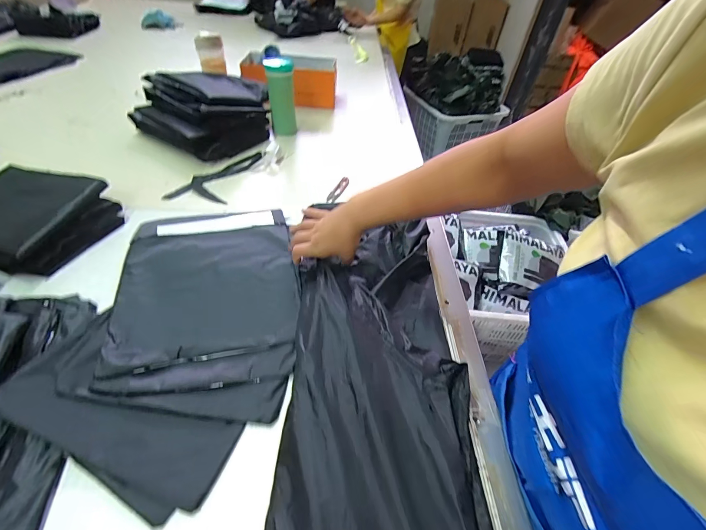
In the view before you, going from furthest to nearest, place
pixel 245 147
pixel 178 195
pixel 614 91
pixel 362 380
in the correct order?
pixel 245 147 → pixel 178 195 → pixel 362 380 → pixel 614 91

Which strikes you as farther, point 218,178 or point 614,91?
point 218,178

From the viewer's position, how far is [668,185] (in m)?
0.180

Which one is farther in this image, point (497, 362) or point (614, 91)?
point (497, 362)

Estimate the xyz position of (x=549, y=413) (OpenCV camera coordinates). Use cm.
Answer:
(16.1, 12.2, 26.7)

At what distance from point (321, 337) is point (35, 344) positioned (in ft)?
1.280

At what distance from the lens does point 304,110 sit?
1096 mm

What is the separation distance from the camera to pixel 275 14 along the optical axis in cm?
167.0

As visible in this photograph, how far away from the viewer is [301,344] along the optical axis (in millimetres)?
414

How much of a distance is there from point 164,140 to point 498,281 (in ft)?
3.929

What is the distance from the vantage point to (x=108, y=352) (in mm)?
436

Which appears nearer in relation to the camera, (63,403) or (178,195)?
(63,403)

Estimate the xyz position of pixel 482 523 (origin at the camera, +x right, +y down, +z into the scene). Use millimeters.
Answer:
(134, 268, 337)

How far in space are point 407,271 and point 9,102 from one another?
4.317 feet

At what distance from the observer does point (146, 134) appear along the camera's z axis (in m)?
0.858

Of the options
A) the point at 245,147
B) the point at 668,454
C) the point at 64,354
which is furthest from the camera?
the point at 245,147

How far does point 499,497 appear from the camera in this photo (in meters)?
0.369

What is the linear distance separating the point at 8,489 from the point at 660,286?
587 mm

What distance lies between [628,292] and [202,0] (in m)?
2.500

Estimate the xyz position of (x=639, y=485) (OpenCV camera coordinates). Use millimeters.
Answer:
(136, 104, 154)

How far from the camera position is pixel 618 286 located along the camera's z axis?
190 mm

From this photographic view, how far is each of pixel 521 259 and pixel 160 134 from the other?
1276 mm

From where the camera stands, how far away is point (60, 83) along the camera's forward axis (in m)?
1.039
